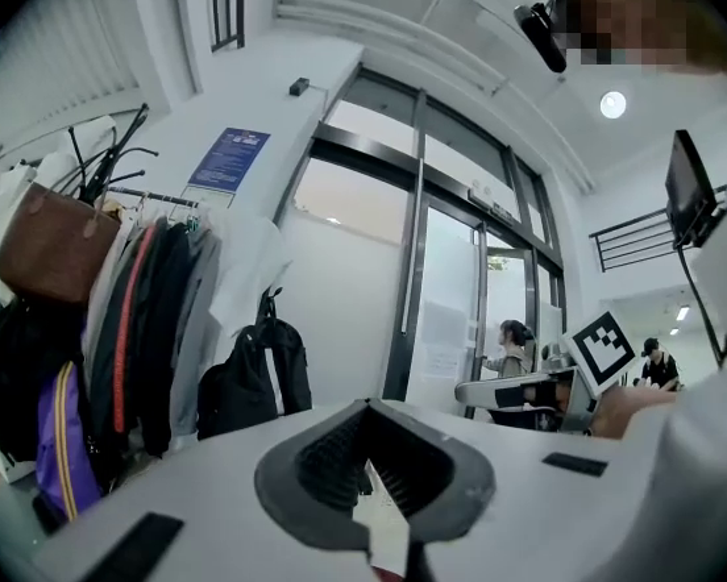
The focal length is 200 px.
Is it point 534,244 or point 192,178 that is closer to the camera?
point 192,178

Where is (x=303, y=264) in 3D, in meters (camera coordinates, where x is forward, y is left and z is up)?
(1.220, 0.377, 0.173)

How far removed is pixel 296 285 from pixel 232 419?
2.862 ft

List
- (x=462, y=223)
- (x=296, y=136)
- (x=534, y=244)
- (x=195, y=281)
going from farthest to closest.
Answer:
(x=534, y=244) > (x=462, y=223) > (x=296, y=136) > (x=195, y=281)

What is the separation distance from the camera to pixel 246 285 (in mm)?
604

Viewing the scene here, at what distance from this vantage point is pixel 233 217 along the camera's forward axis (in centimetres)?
68.2

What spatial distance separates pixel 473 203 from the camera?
168.3 cm

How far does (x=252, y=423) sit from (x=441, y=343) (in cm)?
130.2

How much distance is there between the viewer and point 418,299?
4.442ft

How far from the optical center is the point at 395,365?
120.0cm

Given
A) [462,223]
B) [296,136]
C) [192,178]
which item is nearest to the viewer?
[192,178]

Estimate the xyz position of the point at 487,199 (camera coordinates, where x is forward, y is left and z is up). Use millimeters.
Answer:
(1734, -1247, 938)

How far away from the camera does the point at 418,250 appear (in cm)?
142.6

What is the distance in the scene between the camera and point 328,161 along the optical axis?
4.678 feet

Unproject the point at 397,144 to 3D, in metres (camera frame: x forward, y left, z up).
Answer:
(1.628, -0.312, 1.379)

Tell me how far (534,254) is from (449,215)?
1302 millimetres

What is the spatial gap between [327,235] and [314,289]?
38.4 cm

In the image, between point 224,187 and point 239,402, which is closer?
point 239,402

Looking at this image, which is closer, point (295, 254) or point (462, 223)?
point (295, 254)

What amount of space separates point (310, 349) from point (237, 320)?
0.643 m

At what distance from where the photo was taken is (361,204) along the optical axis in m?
1.443

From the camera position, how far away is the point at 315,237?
1.279m

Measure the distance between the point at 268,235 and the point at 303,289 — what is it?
1.722 feet
